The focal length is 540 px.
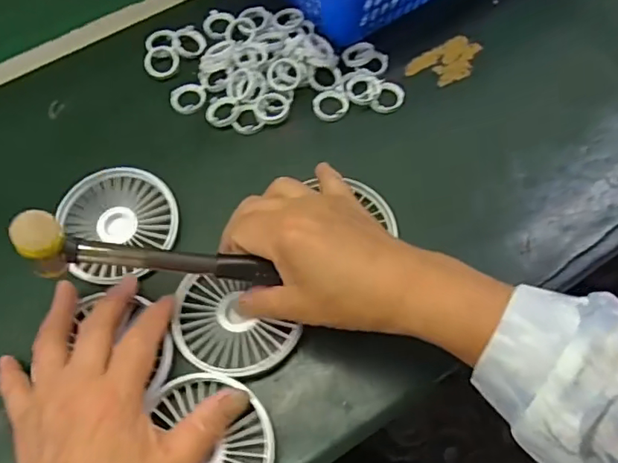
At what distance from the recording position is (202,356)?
0.349m

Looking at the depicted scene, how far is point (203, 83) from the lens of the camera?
44.9 cm

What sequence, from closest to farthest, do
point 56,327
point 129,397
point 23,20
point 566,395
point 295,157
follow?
1. point 566,395
2. point 129,397
3. point 56,327
4. point 295,157
5. point 23,20

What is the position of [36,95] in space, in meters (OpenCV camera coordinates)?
(-0.230, -0.115, 0.457)

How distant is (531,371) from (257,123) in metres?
0.269

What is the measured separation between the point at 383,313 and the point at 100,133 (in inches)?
11.19

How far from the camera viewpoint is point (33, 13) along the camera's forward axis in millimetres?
531

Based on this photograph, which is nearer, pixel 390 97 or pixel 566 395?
pixel 566 395

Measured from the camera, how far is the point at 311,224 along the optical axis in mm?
307

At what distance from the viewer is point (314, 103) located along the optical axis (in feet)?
1.420

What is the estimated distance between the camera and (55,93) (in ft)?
1.503

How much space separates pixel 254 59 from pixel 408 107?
0.434 ft

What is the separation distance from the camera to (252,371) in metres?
0.337

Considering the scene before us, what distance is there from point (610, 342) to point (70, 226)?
347 millimetres

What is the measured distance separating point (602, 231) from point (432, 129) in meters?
0.143

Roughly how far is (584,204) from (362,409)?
219 mm

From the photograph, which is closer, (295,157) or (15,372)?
(15,372)

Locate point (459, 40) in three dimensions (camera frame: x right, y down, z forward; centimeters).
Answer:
(12.6, -16.1, 45.6)

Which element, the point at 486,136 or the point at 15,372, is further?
the point at 486,136

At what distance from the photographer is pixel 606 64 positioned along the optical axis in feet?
1.459

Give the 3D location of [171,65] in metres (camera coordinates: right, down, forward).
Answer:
(-0.116, -0.140, 0.456)

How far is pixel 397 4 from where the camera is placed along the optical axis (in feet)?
1.449

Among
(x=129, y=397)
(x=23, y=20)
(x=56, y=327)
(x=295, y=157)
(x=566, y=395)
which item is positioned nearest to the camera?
(x=566, y=395)
